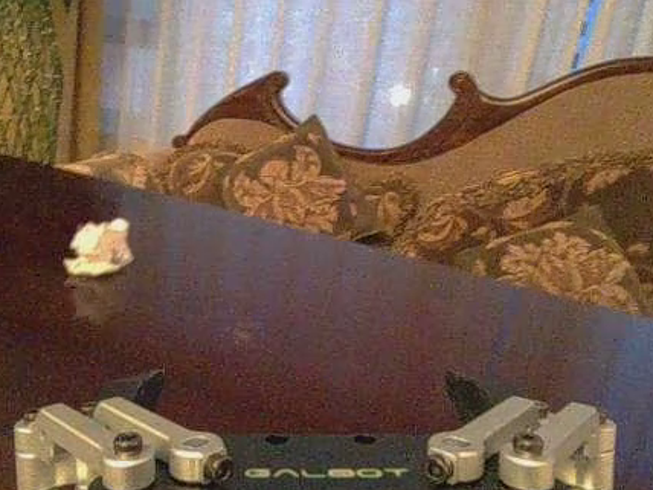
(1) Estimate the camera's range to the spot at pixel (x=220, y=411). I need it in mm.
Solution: Its depth is about 288 mm.
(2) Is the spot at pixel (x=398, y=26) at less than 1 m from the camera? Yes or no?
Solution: No.
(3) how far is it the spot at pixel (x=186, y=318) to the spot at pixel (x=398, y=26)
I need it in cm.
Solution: Around 218.7 cm.
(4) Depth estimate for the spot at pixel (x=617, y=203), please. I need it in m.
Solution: Close to 1.387 m.
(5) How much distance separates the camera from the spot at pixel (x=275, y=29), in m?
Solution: 2.493 m or so.
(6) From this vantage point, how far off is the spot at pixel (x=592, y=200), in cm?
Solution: Approximately 140.7 cm.
